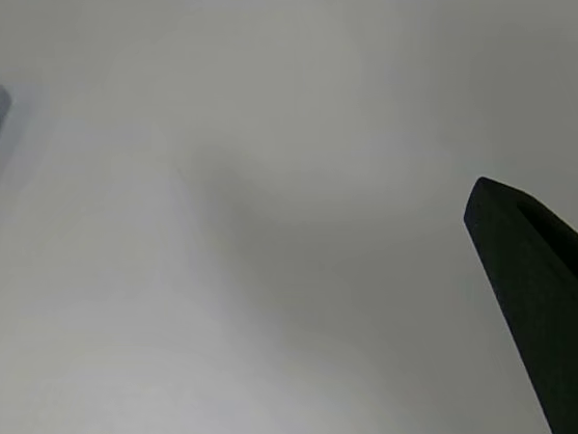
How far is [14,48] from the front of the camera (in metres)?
0.262

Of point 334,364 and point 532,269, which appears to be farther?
point 334,364

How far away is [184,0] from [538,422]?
0.195 meters

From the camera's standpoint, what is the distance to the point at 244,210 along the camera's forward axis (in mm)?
250

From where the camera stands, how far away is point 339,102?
0.254m

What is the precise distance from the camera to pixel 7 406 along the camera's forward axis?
24.4 centimetres

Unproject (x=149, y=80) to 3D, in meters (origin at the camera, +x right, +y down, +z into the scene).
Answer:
(-0.054, -0.053, 0.258)

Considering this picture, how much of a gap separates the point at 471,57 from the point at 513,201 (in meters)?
0.145

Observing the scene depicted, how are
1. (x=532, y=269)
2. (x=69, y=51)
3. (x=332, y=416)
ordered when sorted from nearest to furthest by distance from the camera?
(x=532, y=269)
(x=332, y=416)
(x=69, y=51)

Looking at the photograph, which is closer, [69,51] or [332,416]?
[332,416]

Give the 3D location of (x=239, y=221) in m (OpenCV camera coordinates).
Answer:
(-0.019, 0.002, 0.250)

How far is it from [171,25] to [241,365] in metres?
0.132

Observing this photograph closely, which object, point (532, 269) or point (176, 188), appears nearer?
point (532, 269)

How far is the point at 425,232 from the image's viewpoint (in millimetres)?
247

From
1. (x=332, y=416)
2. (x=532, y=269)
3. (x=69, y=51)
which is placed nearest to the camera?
(x=532, y=269)

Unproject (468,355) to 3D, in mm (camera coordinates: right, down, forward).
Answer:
(58, 47, 241)

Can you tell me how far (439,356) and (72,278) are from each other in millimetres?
135

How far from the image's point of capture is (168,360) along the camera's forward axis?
0.244 m

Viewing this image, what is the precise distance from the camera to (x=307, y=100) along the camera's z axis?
0.836 ft

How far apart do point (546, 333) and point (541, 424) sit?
5.71 inches

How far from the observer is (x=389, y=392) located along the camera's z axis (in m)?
0.240

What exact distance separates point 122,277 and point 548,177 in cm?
15.2

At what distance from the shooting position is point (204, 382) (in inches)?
9.54
